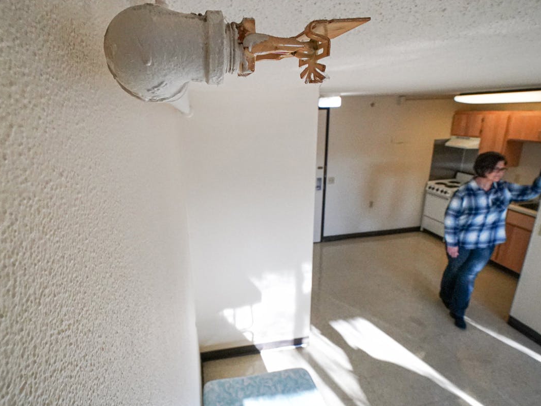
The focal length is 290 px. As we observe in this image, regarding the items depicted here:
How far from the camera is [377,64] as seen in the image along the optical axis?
41.6 inches

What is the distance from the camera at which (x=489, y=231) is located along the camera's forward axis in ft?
7.50

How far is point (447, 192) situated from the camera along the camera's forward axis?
3.89 m

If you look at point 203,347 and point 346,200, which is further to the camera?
point 346,200

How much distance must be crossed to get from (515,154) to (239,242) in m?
3.62

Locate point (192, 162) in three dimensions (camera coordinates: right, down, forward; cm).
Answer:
(-50, -27, 192)

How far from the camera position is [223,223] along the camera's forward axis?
211 centimetres

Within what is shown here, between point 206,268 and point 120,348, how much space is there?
6.05ft

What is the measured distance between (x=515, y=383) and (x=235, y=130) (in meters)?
2.68

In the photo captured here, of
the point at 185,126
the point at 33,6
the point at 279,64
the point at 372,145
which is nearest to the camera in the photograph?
the point at 33,6

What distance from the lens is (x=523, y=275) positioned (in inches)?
92.7

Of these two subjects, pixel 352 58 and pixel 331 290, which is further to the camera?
pixel 331 290

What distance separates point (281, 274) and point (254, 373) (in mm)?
755

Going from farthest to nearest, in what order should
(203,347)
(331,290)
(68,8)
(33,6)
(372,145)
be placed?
(372,145), (331,290), (203,347), (68,8), (33,6)

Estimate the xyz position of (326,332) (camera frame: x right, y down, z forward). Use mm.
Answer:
(516, 1137, 2601)

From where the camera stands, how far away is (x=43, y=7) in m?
0.24

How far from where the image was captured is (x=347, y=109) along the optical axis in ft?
12.3

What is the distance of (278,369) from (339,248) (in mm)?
2125

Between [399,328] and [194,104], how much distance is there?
8.24 feet

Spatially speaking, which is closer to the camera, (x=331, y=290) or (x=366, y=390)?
(x=366, y=390)

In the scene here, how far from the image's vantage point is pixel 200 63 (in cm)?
30

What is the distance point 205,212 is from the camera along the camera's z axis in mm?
2052

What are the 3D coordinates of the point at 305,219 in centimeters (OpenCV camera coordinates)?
(28, 12, 218)
